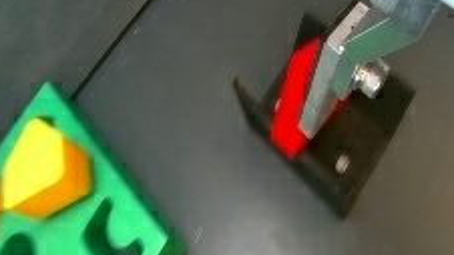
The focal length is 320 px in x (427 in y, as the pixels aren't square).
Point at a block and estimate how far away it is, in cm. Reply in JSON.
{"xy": [45, 171], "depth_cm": 27.9}
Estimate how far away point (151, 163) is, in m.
0.367
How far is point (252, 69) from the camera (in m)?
0.372
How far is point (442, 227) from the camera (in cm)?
26.7
